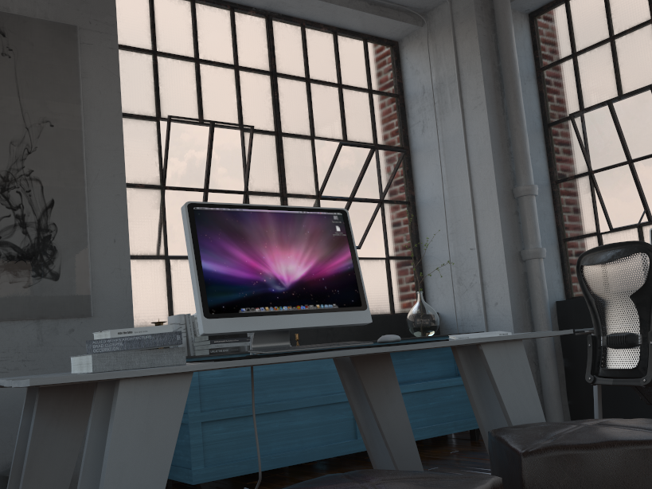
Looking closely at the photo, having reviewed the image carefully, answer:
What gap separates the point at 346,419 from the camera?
411 centimetres

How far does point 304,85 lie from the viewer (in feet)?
17.4

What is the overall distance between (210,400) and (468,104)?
300 cm

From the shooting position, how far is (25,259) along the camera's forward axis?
3580 millimetres

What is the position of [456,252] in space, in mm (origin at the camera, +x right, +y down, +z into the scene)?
(987, 59, 5383)

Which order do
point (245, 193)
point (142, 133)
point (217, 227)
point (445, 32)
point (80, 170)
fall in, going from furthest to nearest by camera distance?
point (445, 32), point (245, 193), point (142, 133), point (80, 170), point (217, 227)

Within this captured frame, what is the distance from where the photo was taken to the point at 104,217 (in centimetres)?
389

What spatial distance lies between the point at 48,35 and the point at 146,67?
2.58 ft

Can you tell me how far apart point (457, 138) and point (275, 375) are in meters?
2.50

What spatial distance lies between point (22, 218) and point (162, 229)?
0.98 meters

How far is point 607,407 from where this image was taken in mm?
4930

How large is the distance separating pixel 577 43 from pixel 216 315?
162 inches

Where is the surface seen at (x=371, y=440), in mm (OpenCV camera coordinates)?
(218, 946, 3387)

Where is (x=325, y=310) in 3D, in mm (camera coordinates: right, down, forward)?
(-3, 245, 2624)

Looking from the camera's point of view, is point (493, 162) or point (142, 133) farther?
point (493, 162)

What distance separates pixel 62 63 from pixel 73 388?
7.05 ft

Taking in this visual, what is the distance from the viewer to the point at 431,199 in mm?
5604

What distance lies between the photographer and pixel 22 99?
12.2 feet

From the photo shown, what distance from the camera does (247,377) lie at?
3773 mm

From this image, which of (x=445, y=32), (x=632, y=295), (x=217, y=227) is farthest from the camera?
(x=445, y=32)

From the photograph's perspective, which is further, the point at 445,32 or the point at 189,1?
the point at 445,32

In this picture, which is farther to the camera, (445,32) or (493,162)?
(445,32)

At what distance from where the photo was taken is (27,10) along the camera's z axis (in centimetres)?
383
